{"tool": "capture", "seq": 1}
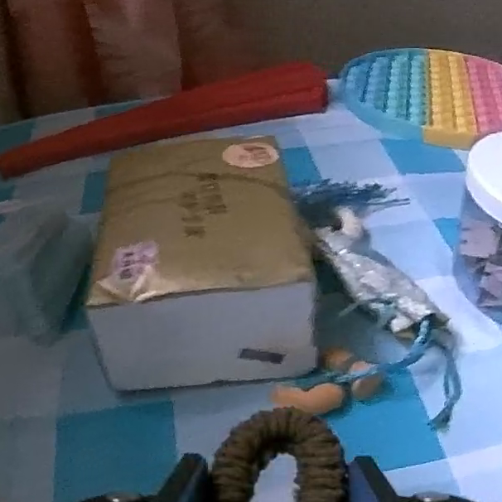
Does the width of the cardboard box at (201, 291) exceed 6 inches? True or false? false
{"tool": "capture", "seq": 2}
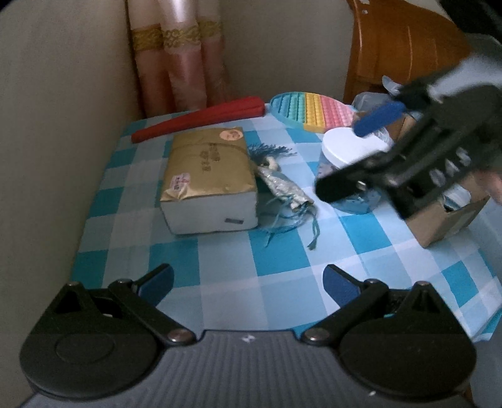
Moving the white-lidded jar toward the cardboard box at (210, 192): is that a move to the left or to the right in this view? left
